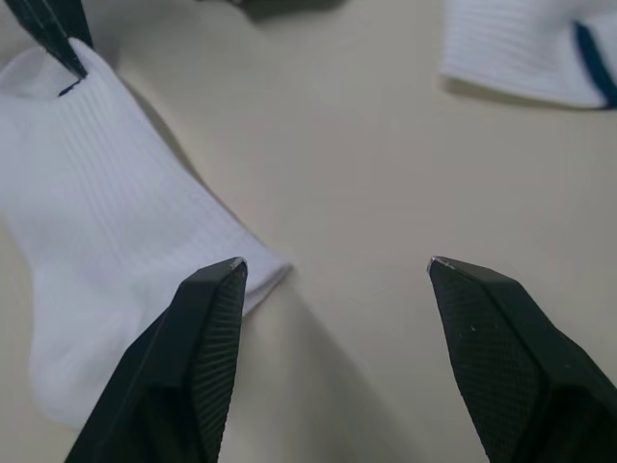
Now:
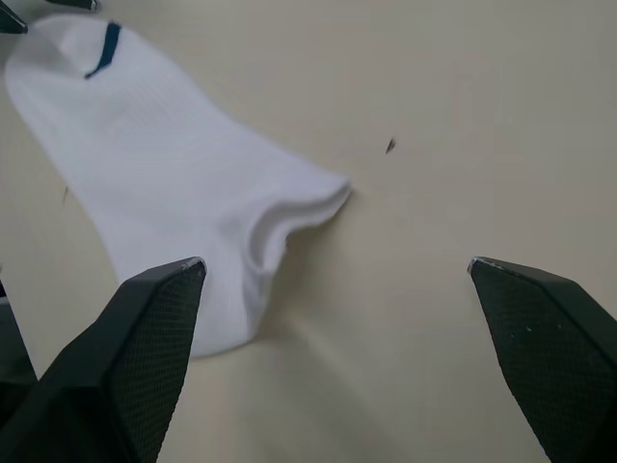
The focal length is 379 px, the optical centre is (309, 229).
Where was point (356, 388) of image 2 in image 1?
out of view
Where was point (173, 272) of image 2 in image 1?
on the gripper
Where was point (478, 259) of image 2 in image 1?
on the gripper
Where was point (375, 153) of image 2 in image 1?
hidden
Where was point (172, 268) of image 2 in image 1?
on the gripper
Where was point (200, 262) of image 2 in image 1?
on the gripper
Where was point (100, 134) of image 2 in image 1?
out of view
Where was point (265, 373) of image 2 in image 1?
out of view
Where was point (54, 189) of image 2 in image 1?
out of view
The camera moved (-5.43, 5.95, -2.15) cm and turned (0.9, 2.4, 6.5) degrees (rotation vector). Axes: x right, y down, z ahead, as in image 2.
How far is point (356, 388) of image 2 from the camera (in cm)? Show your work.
Same point in image 1: out of view, so can't triangulate
Estimated depth ≈ 11.5 cm
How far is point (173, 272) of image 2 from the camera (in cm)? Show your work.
Same point in image 1: it moves with the camera, so can't triangulate
Estimated depth ≈ 8.3 cm
